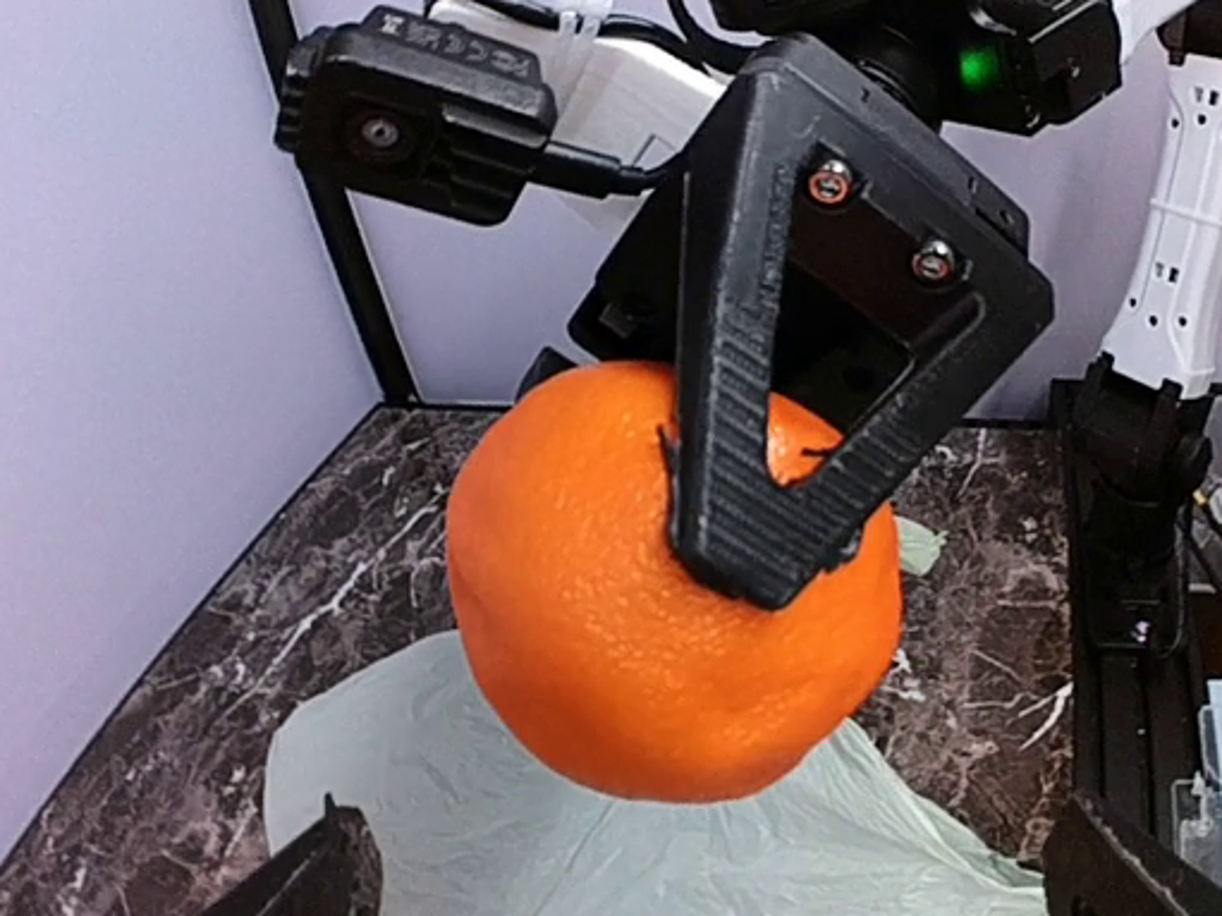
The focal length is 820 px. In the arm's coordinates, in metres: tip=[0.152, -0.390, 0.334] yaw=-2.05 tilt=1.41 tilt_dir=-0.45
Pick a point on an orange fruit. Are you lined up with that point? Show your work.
Orange fruit: pixel (646, 634)
Where the gripper would land if lowered vertically: below the image
Offset right in the image ~ -0.005 m
Offset up in the image ~ 0.020 m
Image right, in the arm's axes = (cos(yaw), sin(yaw)) = (cos(-2.05), sin(-2.05)) = (-0.461, -0.887)
Image up, in the arm's axes = (-sin(yaw), cos(yaw)) = (0.887, -0.461)
Move = offset right * image right + offset up * image up = -0.005 * (-0.461, -0.887) + 0.020 * (0.887, -0.461) = (0.020, -0.005) m
Goal = tip + move = (0.152, -0.390) + (0.020, -0.005) = (0.172, -0.395) m
Distance to move = sqrt(0.020**2 + (-0.005)**2) = 0.021 m
Lined up (within 0.02 m)? 0.021 >= 0.02, so no
